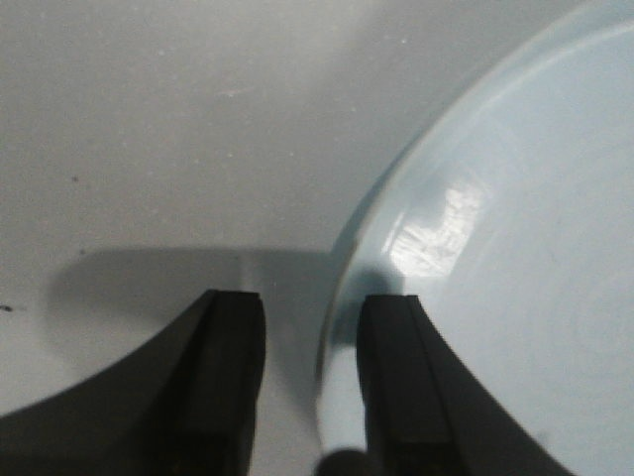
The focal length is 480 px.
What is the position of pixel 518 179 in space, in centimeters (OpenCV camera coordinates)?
(4.9, -0.9, 11.9)

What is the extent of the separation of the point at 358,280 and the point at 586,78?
0.234 feet

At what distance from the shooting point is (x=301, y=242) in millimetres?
118

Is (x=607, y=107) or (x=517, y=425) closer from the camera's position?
(x=517, y=425)

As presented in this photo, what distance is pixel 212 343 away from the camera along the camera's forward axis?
9.3 centimetres

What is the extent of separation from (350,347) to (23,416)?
7.7cm

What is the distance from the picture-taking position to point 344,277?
121 mm

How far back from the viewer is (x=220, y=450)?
0.242 feet

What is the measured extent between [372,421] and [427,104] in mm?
68

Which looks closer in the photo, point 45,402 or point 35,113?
point 45,402

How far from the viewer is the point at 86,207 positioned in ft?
0.35

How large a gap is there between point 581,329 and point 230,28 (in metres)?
0.12

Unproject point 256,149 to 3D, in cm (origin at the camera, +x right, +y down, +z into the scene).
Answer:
(-1.4, -1.5, 10.8)

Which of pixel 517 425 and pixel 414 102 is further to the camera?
pixel 414 102

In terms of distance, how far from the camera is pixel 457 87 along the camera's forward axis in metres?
0.11

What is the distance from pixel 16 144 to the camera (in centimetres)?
10.0

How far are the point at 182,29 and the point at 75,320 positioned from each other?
0.234ft

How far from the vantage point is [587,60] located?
0.11 m

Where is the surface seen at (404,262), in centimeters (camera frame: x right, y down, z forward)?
(2.2, 1.2, 12.3)

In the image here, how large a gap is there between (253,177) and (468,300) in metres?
0.07

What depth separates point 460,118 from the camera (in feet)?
0.37
